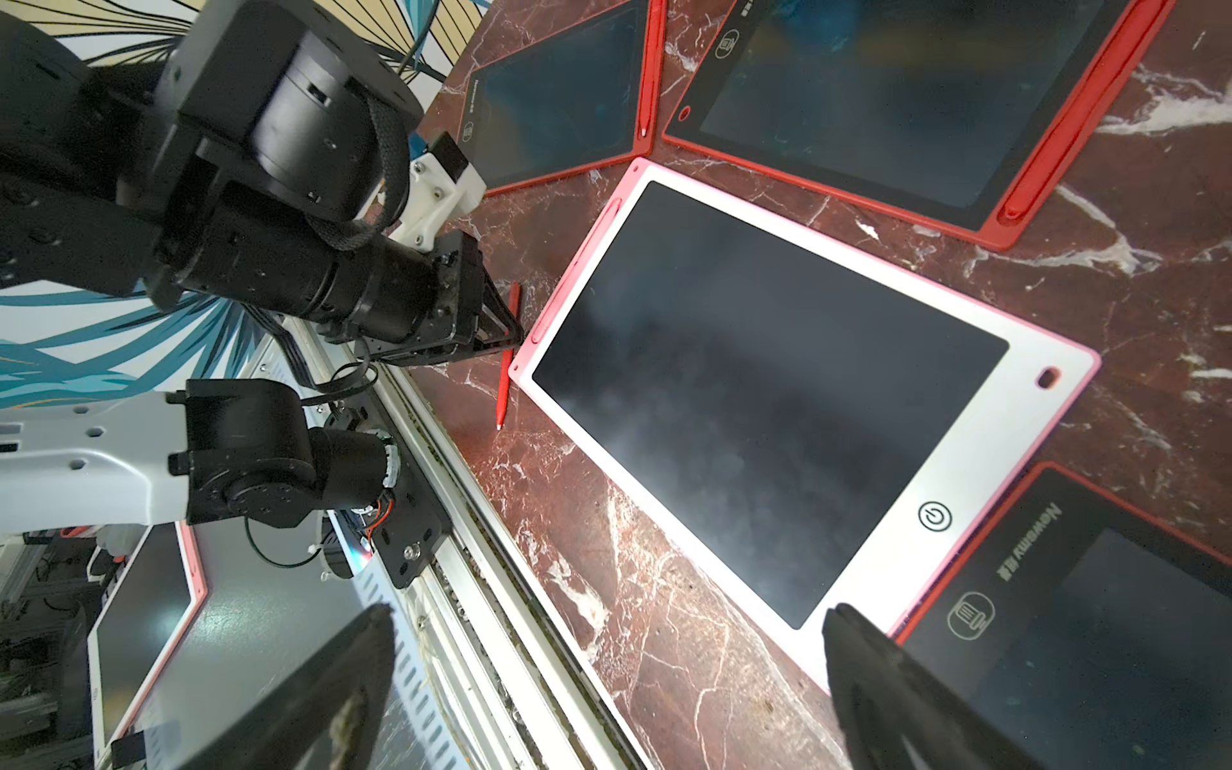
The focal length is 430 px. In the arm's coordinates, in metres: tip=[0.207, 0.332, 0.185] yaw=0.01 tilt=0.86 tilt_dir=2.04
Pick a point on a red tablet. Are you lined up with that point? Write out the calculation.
Red tablet: pixel (921, 108)
Where the gripper would land, going straight down: (746, 560)
Error right in the picture: about 0.116 m
Error up in the picture: about 0.227 m
Picture right, in the arm's axes = (cos(yaw), sin(yaw)) = (cos(0.01), sin(0.01)) = (1.000, 0.010)
Picture up, in the arm's axes = (-sin(yaw), cos(yaw)) = (-0.010, 1.000)
Move = error right * picture right + error up * picture up = 0.116 * (1.000, 0.010) + 0.227 * (-0.010, 1.000) = (0.114, 0.228) m
New position = tip + move = (0.207, 0.332) + (0.114, 0.228) = (0.321, 0.560) m
Length of the move = sqrt(0.114^2 + 0.228^2) = 0.255 m
Lined up (within 0.02 m)? 0.255 >= 0.02, so no
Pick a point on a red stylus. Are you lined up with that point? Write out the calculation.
Red stylus: pixel (515, 290)
Where the gripper would land, going straight down: (746, 560)
Error right in the picture: about -0.174 m
Error up in the picture: about 0.193 m
Picture right, in the arm's axes = (cos(yaw), sin(yaw)) = (cos(0.01), sin(0.01)) = (1.000, 0.010)
Picture up, in the arm's axes = (-sin(yaw), cos(yaw)) = (-0.010, 1.000)
Move = error right * picture right + error up * picture up = -0.174 * (1.000, 0.010) + 0.193 * (-0.010, 1.000) = (-0.176, 0.191) m
New position = tip + move = (0.207, 0.332) + (-0.176, 0.191) = (0.031, 0.523) m
Length of the move = sqrt((-0.176)^2 + 0.191^2) = 0.260 m
Lined up (within 0.02 m)? 0.260 >= 0.02, so no
